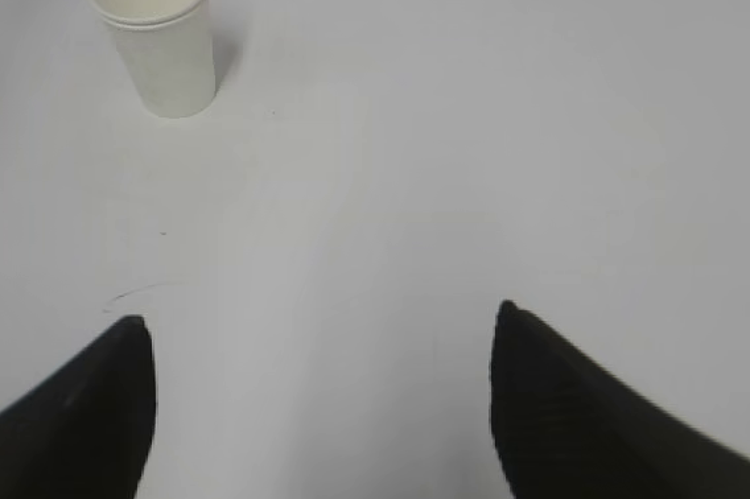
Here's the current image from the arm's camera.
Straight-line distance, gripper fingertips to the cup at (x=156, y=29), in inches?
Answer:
11.9 inches
